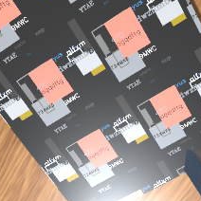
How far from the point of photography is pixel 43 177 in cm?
20.8

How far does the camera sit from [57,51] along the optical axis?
0.169 meters

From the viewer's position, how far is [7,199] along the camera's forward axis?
0.695 feet

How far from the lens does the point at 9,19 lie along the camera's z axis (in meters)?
0.161

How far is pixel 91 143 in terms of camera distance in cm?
18.9

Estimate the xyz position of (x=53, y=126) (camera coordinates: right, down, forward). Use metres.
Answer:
(-0.032, 0.018, 0.184)

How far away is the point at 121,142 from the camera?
19.0 centimetres

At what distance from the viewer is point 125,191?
0.202 meters

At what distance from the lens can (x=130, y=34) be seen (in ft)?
0.553

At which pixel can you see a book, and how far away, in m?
[83,50], 0.170 m
